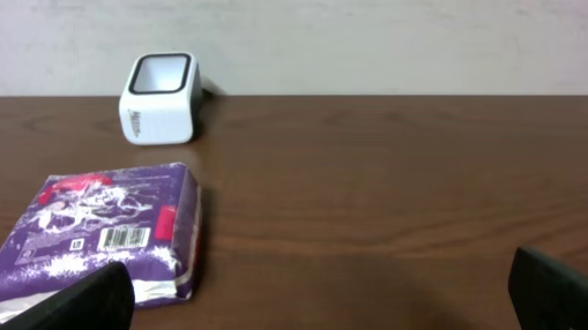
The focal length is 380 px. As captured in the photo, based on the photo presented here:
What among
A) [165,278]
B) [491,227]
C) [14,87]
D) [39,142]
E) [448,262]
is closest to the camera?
[165,278]

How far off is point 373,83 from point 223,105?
0.239m

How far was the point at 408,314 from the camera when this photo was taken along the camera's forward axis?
0.266 m

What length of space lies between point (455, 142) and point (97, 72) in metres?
0.560

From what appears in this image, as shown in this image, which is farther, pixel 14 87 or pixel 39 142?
pixel 14 87

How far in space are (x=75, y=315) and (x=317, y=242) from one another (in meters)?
0.264

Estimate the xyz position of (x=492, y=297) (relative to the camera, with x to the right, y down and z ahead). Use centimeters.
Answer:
(14.8, 9.8, 27.2)

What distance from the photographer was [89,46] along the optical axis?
595 mm

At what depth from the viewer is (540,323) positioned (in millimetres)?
83

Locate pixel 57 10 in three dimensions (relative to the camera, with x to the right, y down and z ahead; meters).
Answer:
(-0.355, -0.232, 0.568)

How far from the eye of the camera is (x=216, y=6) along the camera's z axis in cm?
54.5

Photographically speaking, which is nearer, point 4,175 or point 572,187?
point 572,187

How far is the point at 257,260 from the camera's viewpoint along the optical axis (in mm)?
318

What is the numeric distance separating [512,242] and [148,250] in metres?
0.292

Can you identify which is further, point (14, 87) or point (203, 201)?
point (14, 87)

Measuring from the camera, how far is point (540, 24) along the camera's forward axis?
0.517m

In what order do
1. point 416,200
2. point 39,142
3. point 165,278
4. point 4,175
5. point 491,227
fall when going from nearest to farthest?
point 165,278 < point 491,227 < point 416,200 < point 4,175 < point 39,142

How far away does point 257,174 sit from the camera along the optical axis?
16.65 inches

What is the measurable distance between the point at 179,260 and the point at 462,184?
0.953 ft

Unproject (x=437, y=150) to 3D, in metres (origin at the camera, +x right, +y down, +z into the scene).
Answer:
(0.175, -0.018, 0.447)

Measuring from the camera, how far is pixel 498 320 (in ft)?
0.844

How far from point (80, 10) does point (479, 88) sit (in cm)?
62.5

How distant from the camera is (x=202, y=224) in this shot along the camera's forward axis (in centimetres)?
35.8
